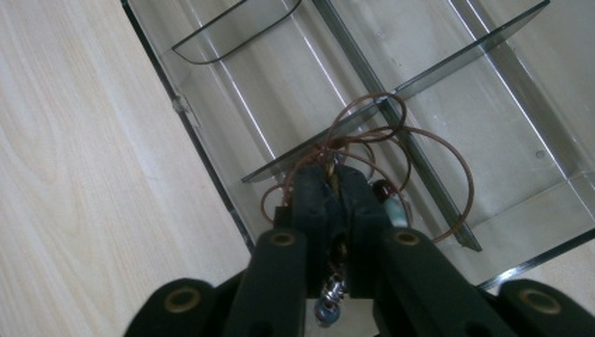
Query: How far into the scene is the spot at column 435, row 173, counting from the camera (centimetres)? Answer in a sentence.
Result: In this image, the depth of the spot at column 435, row 173 is roughly 12.5 cm.
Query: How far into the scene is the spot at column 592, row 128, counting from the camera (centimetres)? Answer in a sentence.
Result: In this image, the depth of the spot at column 592, row 128 is roughly 11.7 cm.
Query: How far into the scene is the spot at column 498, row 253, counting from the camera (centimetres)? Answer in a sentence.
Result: In this image, the depth of the spot at column 498, row 253 is roughly 12.1 cm.
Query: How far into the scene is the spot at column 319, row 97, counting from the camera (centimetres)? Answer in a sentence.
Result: In this image, the depth of the spot at column 319, row 97 is roughly 13.5 cm.
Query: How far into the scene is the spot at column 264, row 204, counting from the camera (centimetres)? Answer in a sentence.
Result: In this image, the depth of the spot at column 264, row 204 is roughly 13.6 cm.
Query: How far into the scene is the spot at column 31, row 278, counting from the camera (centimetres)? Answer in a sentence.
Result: In this image, the depth of the spot at column 31, row 278 is roughly 15.5 cm.
